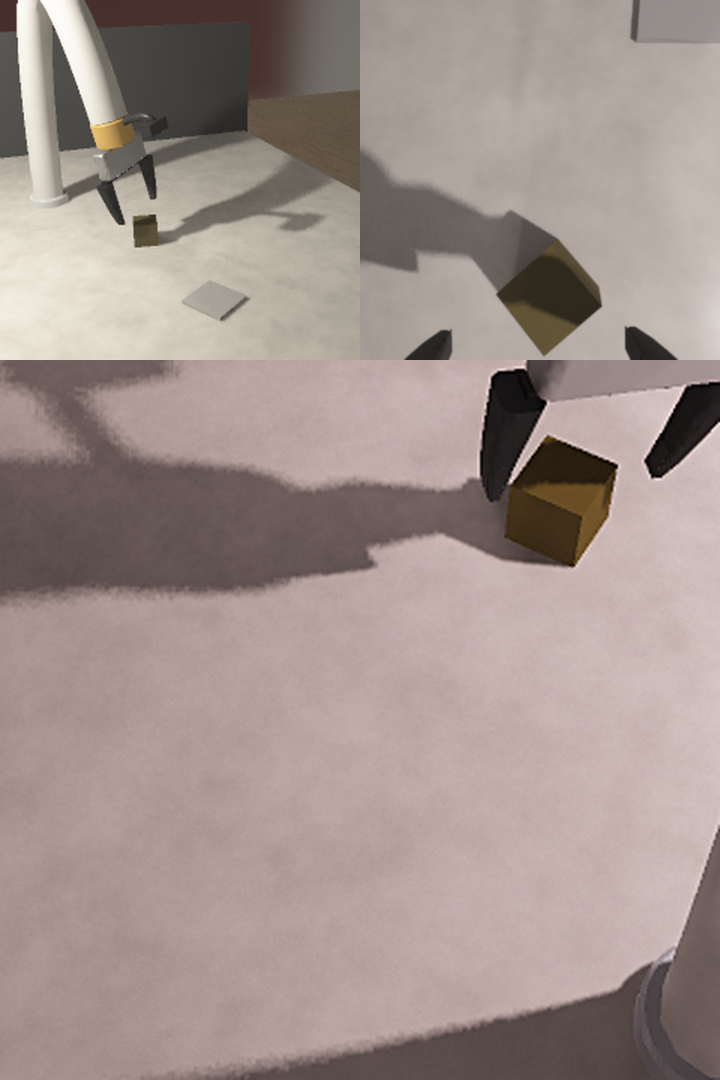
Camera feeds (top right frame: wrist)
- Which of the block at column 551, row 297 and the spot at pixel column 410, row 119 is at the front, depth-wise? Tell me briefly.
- I'd say the block at column 551, row 297.
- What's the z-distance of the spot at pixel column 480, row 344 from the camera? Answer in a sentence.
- The spot at pixel column 480, row 344 sits about 235 mm away.
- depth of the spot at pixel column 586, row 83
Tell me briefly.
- 243 mm from the camera.
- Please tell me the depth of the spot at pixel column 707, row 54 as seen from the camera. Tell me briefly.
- Roughly 230 mm from the viewpoint.
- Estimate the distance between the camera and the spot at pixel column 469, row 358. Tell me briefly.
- Maybe 235 mm.
